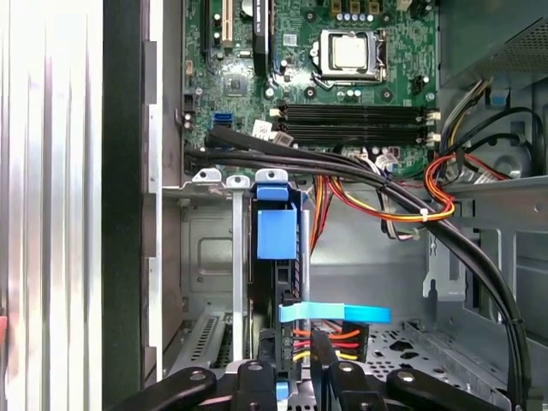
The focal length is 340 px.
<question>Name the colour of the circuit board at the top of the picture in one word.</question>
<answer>Green</answer>
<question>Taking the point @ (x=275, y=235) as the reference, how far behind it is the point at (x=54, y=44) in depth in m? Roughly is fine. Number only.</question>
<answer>0.15</answer>
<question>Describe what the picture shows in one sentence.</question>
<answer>A black robot gripper reaches into an open computer case with a green motherboard, bundles of black and coloured cables, and bright blue plastic parts.</answer>
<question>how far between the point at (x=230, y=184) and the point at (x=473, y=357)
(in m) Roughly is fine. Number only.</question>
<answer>0.24</answer>
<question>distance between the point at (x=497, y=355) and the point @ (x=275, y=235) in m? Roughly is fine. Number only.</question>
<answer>0.20</answer>
